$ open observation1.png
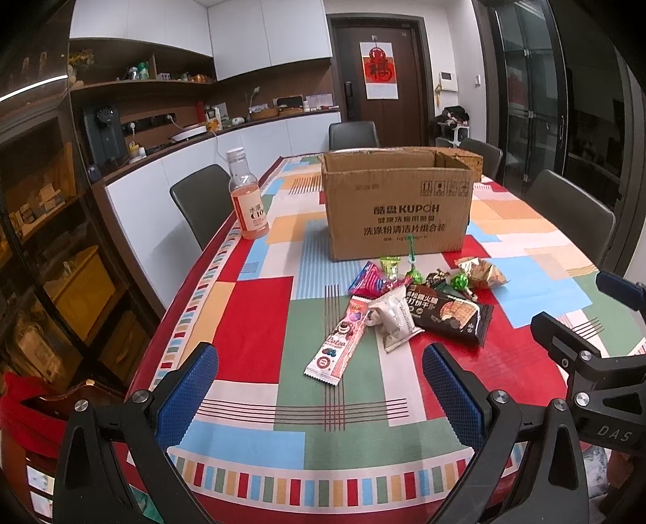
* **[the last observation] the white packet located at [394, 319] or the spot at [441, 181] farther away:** spot at [441, 181]
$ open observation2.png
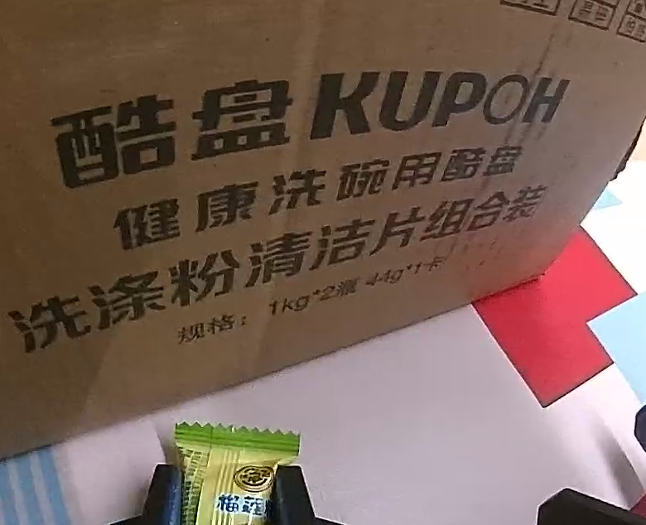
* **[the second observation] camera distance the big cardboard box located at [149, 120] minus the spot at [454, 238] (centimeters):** -6.6
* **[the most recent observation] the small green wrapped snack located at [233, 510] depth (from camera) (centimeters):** 10.4
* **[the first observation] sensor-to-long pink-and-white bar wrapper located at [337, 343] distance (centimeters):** 26.9
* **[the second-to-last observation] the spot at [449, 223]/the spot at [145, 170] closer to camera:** spot at [449, 223]
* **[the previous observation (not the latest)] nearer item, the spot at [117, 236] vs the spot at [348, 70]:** spot at [117, 236]
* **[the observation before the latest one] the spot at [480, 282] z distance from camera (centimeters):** 30.0
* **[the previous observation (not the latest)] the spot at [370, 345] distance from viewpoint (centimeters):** 27.5
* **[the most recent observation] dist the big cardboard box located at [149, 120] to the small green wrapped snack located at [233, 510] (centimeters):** 8.6
